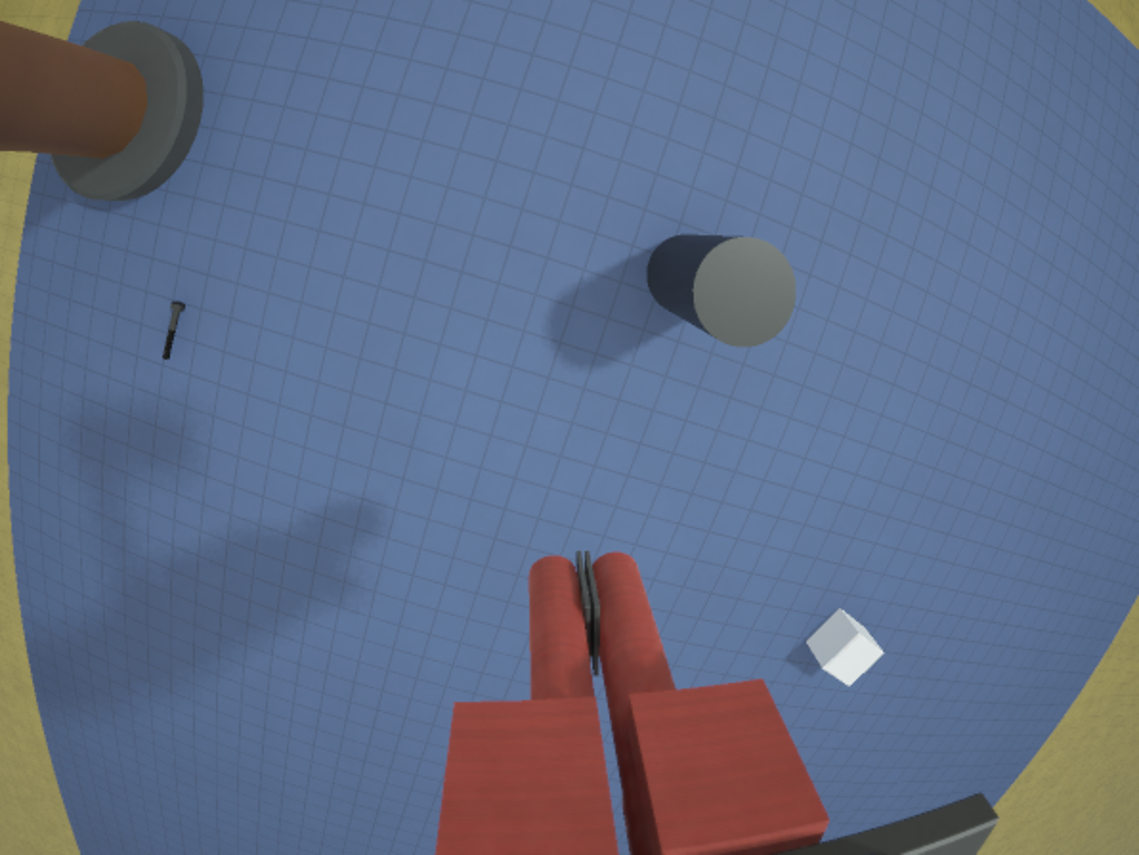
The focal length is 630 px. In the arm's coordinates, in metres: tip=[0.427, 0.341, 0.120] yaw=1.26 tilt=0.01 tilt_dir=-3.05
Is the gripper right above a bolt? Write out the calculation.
Bolt: pixel (176, 310)
Going straight down, the gripper lands at: (554, 403)
Gap right in the picture ≈ -0.182 m
Gap up in the picture ≈ 0.055 m
Picture right, in the arm's axes = (cos(yaw), sin(yaw)) = (cos(1.26), sin(1.26)) = (0.306, 0.952)
Picture up, in the arm's axes = (-sin(yaw), cos(yaw)) = (-0.952, 0.306)
Move = gap right * picture right + gap up * picture up = -0.182 * (0.306, 0.952) + 0.055 * (-0.952, 0.306) = (-0.108, -0.156) m
Goal = tip + move = (0.427, 0.341) + (-0.108, -0.156) = (0.319, 0.185) m
Distance to move = sqrt((-0.108)^2 + (-0.156)^2) = 0.190 m
Lined up (within 0.02 m)? 0.190 >= 0.02, so no
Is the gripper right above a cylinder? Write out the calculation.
Cylinder: pixel (725, 285)
Going straight down, the gripper lands at: (554, 403)
Gap right in the picture ≈ 0.054 m
Gap up in the picture ≈ 0.059 m
Picture right, in the arm's axes = (cos(yaw), sin(yaw)) = (cos(1.26), sin(1.26)) = (0.306, 0.952)
Picture up, in the arm's axes = (-sin(yaw), cos(yaw)) = (-0.952, 0.306)
Move = gap right * picture right + gap up * picture up = 0.054 * (0.306, 0.952) + 0.059 * (-0.952, 0.306) = (-0.040, 0.069) m
Goal = tip + move = (0.427, 0.341) + (-0.040, 0.069) = (0.387, 0.410) m
Distance to move = sqrt((-0.040)^2 + 0.069^2) = 0.080 m
Lined up (within 0.02 m)? 0.080 >= 0.02, so no
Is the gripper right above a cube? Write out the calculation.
Cube: pixel (843, 647)
Going straight down, the gripper lands at: (554, 403)
Gap right in the picture ≈ 0.154 m
Gap up in the picture ≈ -0.141 m
Picture right, in the arm's axes = (cos(yaw), sin(yaw)) = (cos(1.26), sin(1.26)) = (0.306, 0.952)
Picture up, in the arm's axes = (-sin(yaw), cos(yaw)) = (-0.952, 0.306)
Move = gap right * picture right + gap up * picture up = 0.154 * (0.306, 0.952) + (-0.141) * (-0.952, 0.306) = (0.181, 0.103) m
Goal = tip + move = (0.427, 0.341) + (0.181, 0.103) = (0.608, 0.444) m
Distance to move = sqrt(0.181^2 + 0.103^2) = 0.208 m
Lined up (within 0.02 m)? 0.208 >= 0.02, so no
